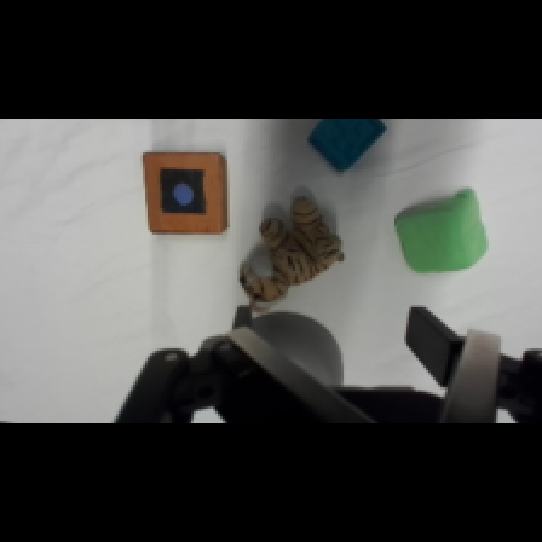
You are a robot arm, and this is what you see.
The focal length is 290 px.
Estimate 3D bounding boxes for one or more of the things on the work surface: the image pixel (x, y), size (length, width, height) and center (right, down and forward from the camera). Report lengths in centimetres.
1. tiger plush toy: [301, 255]; [13.1, 8.5, 7.8]; [1.4, -1.8, 35.0] cm
2. green block: [448, 235]; [9.8, 8.6, 3.7]; [21.4, -4.5, 36.0] cm

